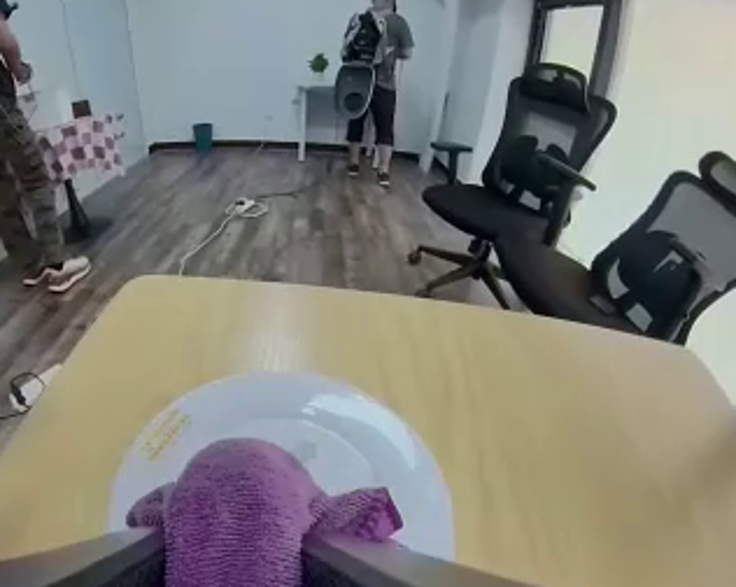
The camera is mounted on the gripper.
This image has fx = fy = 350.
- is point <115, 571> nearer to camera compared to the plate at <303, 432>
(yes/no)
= Yes
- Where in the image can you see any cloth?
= <238, 581>
